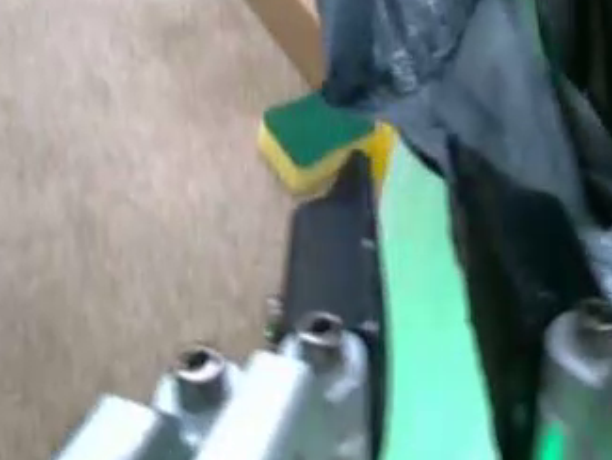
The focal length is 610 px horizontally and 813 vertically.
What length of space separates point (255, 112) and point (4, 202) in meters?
0.243

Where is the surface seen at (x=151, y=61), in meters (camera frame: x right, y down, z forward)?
(-0.158, -0.131, 0.636)

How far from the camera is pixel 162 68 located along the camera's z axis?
633mm

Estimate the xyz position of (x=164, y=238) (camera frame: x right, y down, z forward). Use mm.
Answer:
(-116, 4, 515)

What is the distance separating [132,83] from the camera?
60.8 centimetres

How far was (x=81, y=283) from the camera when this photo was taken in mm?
471

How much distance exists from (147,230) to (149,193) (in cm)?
3.4

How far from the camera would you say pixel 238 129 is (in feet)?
2.011

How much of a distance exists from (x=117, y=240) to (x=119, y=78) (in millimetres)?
162

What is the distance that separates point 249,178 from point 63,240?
0.168 metres

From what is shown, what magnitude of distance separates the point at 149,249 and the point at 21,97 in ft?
0.574

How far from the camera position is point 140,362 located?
1.463 ft

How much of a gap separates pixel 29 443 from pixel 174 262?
14.7 centimetres

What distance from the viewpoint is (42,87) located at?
0.576 meters

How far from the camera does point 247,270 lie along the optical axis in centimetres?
51.8

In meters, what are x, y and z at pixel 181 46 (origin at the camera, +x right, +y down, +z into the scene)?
(-0.133, -0.149, 0.661)

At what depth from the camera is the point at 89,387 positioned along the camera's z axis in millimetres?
427

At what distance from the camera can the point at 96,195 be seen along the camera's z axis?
521mm
